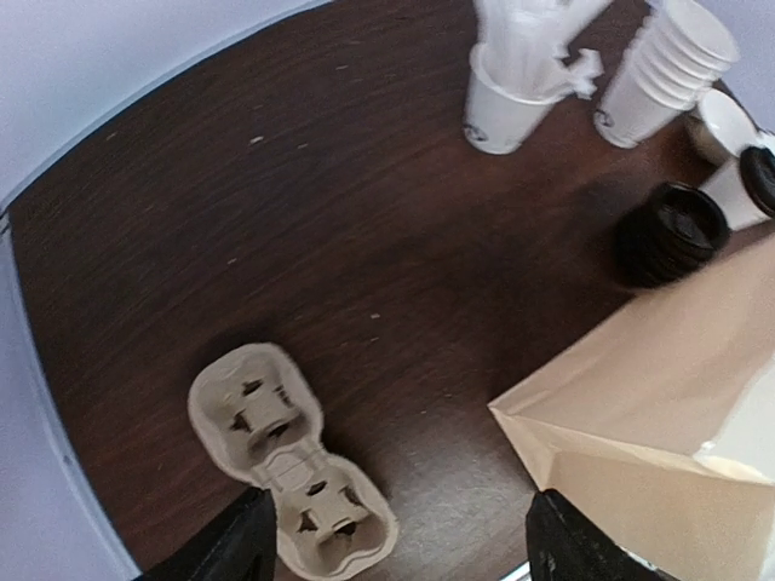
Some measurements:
Input: Which side would I find the cup near <501, 120> on relative to my fingers, left or right?
Output: right
Input: Find: distance between gripper tips and the brown paper bag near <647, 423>. (Unit: meters) Leave out the unit.
Output: 0.13
